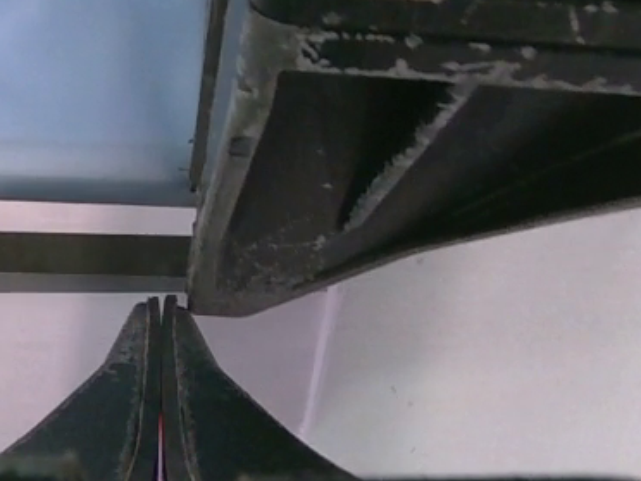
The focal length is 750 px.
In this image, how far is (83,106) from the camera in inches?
5.57

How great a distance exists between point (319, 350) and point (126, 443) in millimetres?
128

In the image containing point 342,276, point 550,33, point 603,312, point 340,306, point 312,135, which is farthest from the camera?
point 603,312

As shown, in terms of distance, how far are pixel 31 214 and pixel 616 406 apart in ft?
0.684

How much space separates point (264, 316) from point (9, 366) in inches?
2.56

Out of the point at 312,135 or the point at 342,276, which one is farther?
the point at 342,276

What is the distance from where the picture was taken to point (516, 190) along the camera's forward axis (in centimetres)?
11.9

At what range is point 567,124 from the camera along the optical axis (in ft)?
0.365

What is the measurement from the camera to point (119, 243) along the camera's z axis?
152 mm

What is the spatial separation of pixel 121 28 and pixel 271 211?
0.052 metres

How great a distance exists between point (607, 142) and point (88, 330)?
0.106 m

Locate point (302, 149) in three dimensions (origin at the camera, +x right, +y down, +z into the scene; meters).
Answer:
(-0.003, -0.013, 0.107)

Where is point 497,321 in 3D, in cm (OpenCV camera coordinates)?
(4.9, 2.3, 22.9)

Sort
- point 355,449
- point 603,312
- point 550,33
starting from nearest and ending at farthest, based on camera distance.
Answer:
point 550,33 < point 355,449 < point 603,312

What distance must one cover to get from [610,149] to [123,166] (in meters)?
0.088

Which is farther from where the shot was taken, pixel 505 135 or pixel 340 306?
pixel 340 306

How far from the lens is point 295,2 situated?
0.237ft

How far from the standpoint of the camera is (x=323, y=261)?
13.1 cm

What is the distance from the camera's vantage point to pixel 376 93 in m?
0.100

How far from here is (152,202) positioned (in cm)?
15.6

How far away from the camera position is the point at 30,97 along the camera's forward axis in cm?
13.6

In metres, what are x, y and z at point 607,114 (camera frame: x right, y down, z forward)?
(0.038, -0.017, 0.110)
